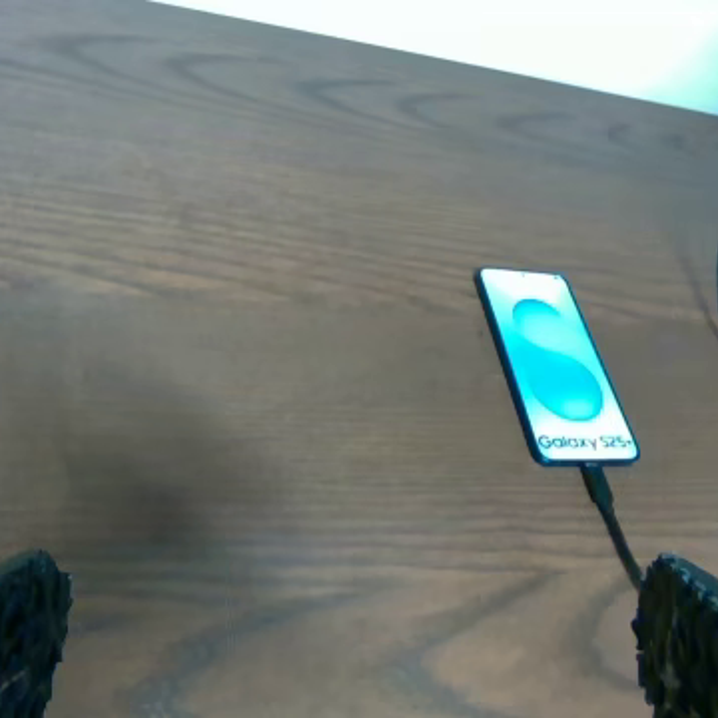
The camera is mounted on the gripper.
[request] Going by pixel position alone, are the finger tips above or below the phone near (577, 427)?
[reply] In the frame, the finger tips are below the phone near (577, 427).
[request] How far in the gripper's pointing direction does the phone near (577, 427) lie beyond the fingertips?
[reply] The remaining forward travel before the fingers are even with the phone near (577, 427) is 27.1cm.
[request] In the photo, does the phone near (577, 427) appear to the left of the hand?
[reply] no
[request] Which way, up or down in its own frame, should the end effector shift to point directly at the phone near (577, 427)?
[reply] In the gripper frame, the vertical direction toward the phone near (577, 427) is down.
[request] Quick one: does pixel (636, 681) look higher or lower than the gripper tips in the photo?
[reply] Pixel (636, 681) is lower in the photo.
